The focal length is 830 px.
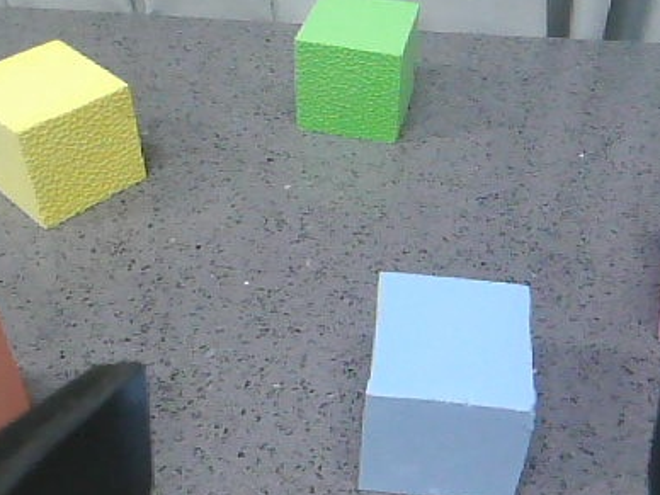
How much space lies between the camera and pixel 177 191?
458 mm

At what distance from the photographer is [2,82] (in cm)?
42.3

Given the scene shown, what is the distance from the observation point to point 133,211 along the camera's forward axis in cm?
44.5

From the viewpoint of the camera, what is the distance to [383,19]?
1.562 ft

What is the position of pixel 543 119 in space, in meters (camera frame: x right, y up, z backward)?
(0.133, 0.080, -0.510)

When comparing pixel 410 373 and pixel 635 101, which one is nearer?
pixel 410 373

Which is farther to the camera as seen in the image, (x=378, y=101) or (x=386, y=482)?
(x=378, y=101)

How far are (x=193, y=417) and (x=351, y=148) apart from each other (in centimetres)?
19.7

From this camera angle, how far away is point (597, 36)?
0.590 metres

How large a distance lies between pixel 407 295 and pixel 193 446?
106mm

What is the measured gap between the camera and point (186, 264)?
1.368 ft

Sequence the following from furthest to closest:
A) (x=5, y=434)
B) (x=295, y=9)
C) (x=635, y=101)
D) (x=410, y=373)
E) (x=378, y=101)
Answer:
(x=295, y=9)
(x=635, y=101)
(x=378, y=101)
(x=410, y=373)
(x=5, y=434)

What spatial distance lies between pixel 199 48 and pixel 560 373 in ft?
1.098

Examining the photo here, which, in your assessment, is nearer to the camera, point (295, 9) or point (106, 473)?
point (106, 473)

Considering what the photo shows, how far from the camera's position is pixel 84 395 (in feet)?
0.314

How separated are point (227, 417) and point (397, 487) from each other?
0.077 metres

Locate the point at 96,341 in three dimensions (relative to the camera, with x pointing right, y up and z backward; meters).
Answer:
(-0.103, -0.041, -0.382)

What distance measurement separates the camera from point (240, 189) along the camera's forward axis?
45.9 centimetres

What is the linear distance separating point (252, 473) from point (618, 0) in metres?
0.444

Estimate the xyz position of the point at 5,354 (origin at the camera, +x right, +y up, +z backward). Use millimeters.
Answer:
(-119, -39, -323)

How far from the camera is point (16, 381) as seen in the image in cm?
33.2

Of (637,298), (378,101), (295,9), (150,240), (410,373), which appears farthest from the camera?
(295,9)

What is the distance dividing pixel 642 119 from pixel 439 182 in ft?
0.490
